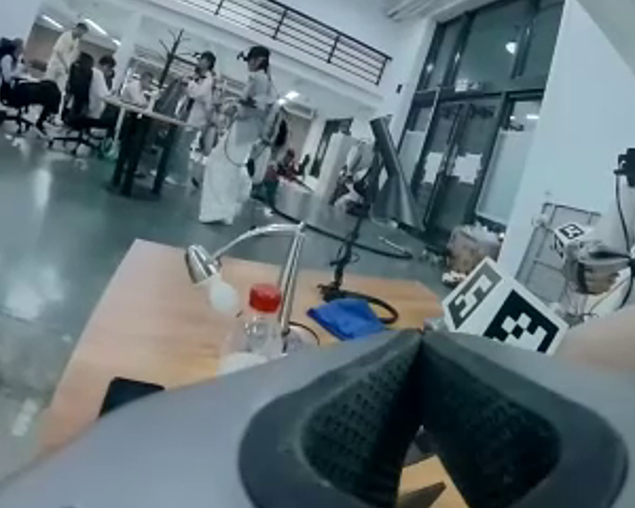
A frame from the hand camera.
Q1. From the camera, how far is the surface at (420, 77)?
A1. 502 centimetres

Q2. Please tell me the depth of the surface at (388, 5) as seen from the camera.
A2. 496 centimetres

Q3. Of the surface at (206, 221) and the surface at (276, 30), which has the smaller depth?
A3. the surface at (206, 221)

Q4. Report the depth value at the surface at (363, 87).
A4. 550 centimetres

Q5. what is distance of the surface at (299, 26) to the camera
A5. 493 centimetres

